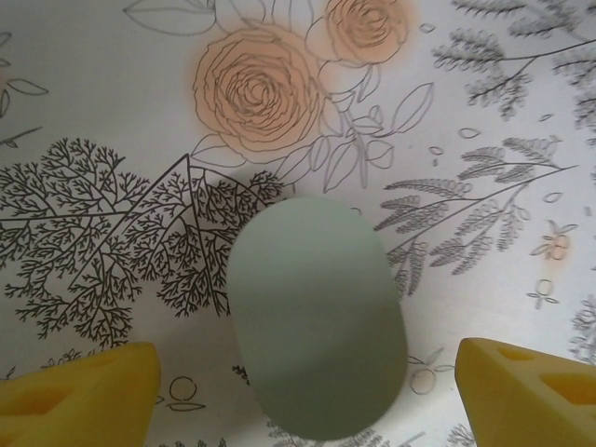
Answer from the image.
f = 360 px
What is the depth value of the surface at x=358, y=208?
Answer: Approximately 4.4 in.
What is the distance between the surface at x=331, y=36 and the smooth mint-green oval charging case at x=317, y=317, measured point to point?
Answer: Approximately 3.4 in.
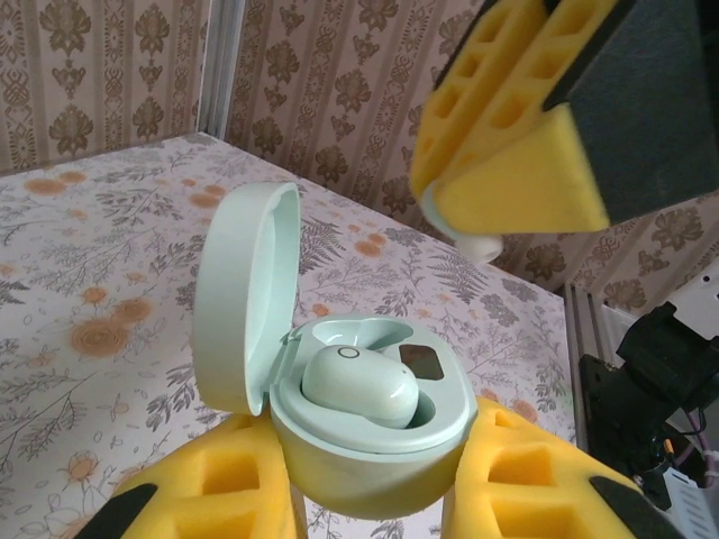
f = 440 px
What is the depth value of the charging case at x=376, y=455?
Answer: Approximately 2.6 in.
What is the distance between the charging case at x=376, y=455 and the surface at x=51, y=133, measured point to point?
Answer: Approximately 27.5 in.
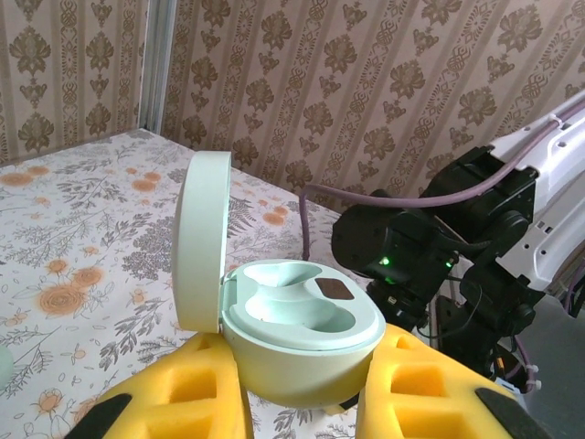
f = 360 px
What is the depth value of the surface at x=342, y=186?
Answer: Approximately 32.0 in.
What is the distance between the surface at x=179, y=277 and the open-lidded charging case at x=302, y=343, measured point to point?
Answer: Approximately 1.1 in.
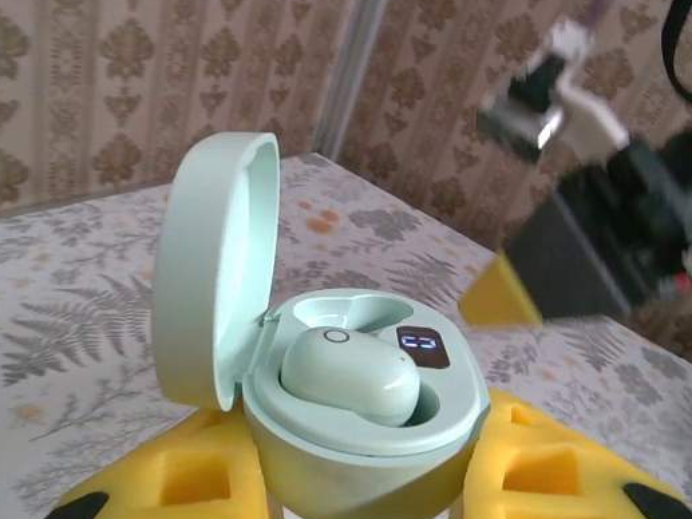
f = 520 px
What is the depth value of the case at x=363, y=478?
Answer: Approximately 2.7 in.
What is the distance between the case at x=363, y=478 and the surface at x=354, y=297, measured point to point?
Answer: Approximately 1.8 in.
